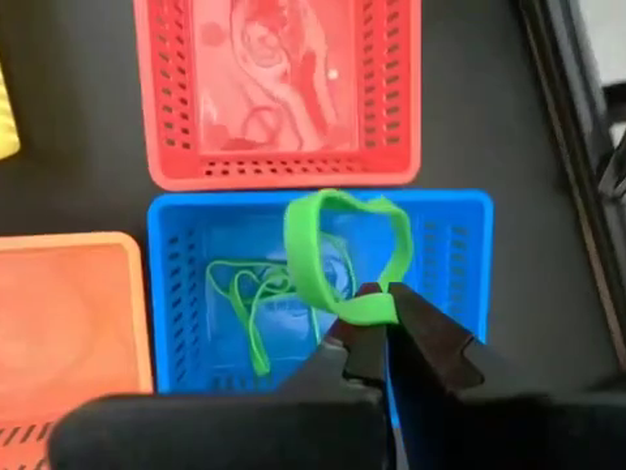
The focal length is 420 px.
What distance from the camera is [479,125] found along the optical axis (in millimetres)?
254

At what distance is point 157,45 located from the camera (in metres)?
0.17

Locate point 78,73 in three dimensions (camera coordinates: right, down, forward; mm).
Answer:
(-115, -80, 216)

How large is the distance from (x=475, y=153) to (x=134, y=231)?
201 mm

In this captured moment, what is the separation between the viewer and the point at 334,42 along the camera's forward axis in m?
0.23

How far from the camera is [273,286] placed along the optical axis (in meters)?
0.24

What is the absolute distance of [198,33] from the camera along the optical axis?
0.22 m

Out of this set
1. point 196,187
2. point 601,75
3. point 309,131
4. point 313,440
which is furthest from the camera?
point 601,75

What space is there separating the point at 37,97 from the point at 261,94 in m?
0.11

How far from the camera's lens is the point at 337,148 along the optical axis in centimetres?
23.6

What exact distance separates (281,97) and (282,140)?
0.074ft

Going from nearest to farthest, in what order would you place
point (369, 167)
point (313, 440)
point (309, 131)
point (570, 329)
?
point (313, 440) → point (369, 167) → point (309, 131) → point (570, 329)

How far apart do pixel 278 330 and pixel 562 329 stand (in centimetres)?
19.6

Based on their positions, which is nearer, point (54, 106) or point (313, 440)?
point (313, 440)

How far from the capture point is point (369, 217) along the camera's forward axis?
0.812 feet

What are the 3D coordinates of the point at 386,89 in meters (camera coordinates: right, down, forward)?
(0.036, -0.071, 0.205)

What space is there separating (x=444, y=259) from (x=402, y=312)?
0.511 ft

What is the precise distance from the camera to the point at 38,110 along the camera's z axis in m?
0.21

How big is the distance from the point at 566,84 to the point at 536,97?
18mm

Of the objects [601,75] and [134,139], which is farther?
[601,75]

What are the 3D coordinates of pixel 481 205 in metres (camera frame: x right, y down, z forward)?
(0.081, -0.014, 0.197)

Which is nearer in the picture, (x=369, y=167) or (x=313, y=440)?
(x=313, y=440)

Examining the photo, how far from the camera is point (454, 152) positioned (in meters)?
0.25
